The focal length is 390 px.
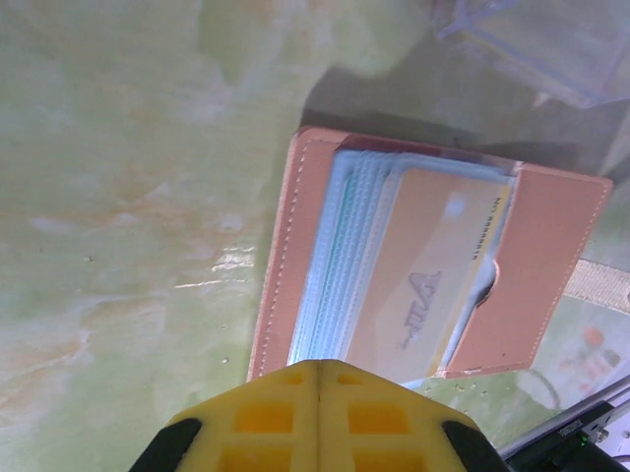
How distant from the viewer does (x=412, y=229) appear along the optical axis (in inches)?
4.88

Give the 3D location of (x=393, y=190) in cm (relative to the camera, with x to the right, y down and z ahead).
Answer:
(2.3, -1.3, 11.5)

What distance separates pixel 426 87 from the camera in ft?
0.408

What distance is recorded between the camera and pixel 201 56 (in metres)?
0.087

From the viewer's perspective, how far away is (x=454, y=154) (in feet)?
0.467

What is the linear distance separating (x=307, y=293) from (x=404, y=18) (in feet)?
0.283

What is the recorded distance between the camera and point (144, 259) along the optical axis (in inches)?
3.89

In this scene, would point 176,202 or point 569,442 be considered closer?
point 176,202

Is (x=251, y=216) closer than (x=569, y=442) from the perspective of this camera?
Yes

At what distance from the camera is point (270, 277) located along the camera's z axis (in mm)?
118

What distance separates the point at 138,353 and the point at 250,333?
0.034m

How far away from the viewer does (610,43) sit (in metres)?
0.166

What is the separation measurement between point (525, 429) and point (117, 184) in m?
0.375

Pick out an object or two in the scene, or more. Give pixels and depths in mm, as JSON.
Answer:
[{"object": "orange-yellow card", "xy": [423, 270], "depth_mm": 135}, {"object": "card holder", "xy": [551, 275], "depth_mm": 177}]

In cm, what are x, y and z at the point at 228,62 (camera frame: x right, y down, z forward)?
(-2.0, -4.1, 9.1)

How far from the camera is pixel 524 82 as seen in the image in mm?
148

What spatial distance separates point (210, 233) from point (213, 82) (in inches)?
1.53
